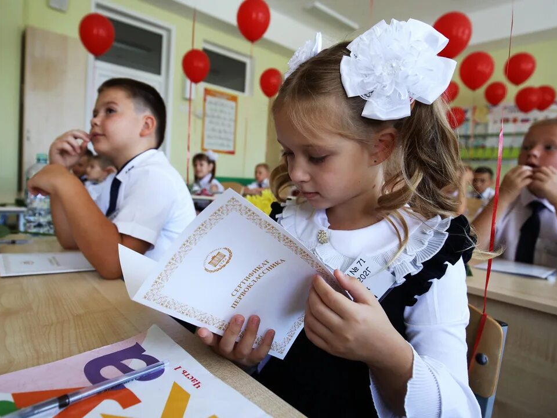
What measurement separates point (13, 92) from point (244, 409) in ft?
13.1

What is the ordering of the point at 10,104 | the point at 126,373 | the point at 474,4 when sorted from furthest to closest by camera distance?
the point at 474,4, the point at 10,104, the point at 126,373

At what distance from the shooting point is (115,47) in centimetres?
399

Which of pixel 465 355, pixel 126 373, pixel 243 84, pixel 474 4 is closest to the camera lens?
pixel 126 373

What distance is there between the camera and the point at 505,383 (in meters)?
0.99

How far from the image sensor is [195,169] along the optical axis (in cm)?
423

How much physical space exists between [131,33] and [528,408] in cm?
453

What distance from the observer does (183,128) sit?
4.52 m

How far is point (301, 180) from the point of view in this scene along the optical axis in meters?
0.60

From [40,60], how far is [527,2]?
5002 millimetres

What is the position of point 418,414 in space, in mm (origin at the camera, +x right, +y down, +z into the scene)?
(177, 259, 469)

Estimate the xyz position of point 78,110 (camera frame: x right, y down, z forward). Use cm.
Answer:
(-186, -92, 355)

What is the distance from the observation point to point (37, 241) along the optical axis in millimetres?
1234

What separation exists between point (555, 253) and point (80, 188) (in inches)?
64.2

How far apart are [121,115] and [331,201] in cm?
78

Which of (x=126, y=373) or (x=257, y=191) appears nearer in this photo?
(x=126, y=373)

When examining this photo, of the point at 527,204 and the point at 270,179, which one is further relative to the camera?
the point at 527,204

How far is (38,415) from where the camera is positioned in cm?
34

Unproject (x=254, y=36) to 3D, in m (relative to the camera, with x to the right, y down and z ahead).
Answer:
(-0.21, -1.52, 3.31)

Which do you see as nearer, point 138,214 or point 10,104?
point 138,214

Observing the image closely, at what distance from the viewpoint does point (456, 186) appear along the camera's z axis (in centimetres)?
67

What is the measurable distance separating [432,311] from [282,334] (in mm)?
226

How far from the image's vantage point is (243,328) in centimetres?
51
